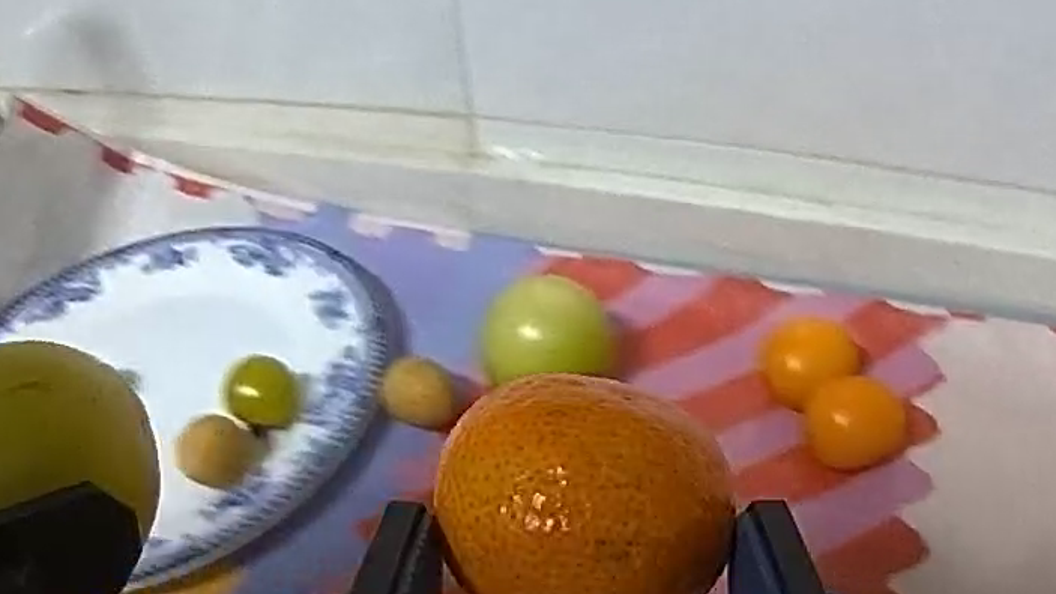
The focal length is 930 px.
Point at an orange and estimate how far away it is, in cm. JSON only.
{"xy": [588, 513], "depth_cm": 11.1}
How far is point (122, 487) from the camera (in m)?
0.137
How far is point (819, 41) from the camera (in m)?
0.327
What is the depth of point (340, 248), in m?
0.420
